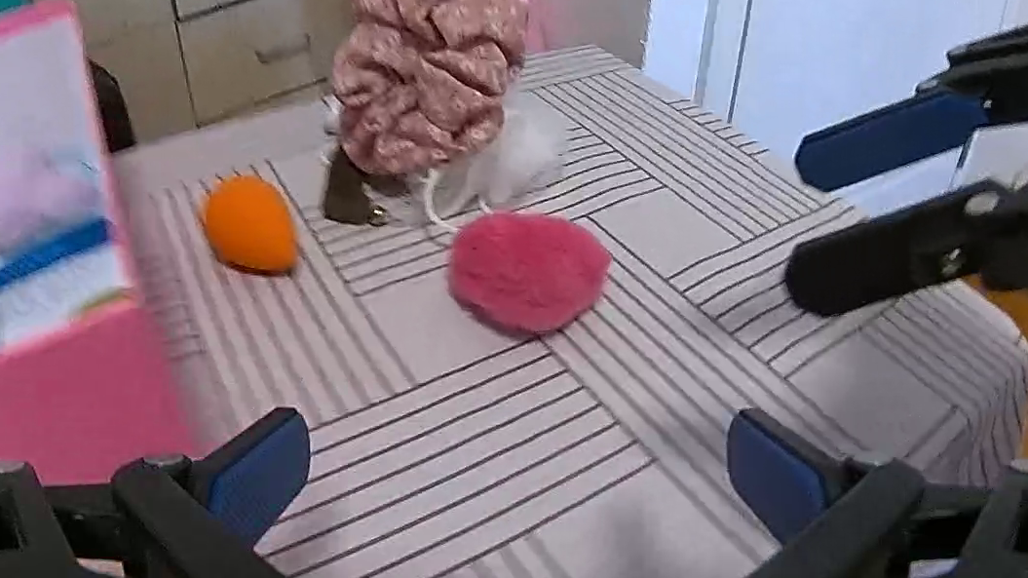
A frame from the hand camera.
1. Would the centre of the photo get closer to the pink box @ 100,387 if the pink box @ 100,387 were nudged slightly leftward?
no
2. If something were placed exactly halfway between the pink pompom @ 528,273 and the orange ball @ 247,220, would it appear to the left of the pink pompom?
yes
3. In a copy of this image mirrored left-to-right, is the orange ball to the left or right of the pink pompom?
right
